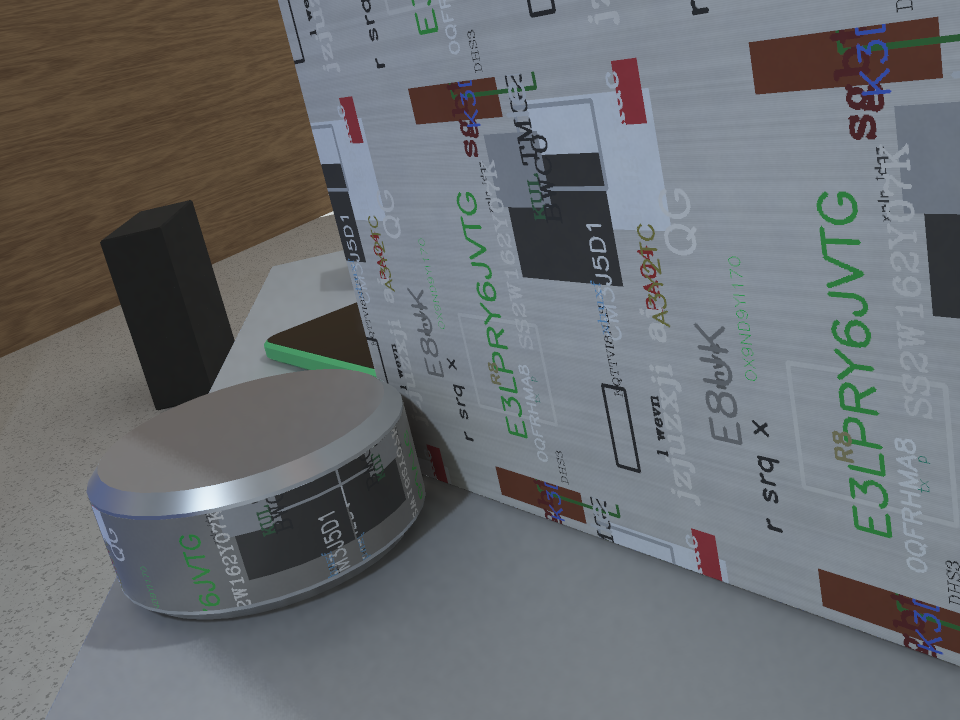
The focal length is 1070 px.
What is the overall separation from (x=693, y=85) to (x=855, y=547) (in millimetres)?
88

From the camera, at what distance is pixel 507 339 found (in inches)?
10.12

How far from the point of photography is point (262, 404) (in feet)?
0.977

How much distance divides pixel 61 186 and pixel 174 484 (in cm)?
384.3

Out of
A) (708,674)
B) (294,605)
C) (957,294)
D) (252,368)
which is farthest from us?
(252,368)

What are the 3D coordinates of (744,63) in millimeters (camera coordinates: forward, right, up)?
(177, 44, 49)

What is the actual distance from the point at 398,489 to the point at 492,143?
0.302 feet

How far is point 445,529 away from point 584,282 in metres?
0.086

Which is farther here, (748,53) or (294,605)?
(294,605)

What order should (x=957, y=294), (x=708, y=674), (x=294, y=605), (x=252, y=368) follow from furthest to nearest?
1. (x=252, y=368)
2. (x=294, y=605)
3. (x=708, y=674)
4. (x=957, y=294)

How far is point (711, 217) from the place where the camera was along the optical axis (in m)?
0.194

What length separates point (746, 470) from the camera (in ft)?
0.691

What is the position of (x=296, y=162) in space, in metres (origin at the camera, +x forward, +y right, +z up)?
(4.791, -0.819, 0.882)

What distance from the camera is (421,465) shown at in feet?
1.029

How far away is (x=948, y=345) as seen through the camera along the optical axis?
0.546 ft

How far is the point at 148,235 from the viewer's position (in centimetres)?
249.7

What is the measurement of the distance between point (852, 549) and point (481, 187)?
0.111 metres

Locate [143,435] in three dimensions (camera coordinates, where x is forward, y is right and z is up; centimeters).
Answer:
(29.5, -9.2, -2.1)

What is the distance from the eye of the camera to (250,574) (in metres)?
0.252

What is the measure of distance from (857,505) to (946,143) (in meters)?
0.068

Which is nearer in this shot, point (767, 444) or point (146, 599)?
point (767, 444)

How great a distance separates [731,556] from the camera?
223 mm

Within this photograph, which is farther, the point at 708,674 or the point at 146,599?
the point at 146,599
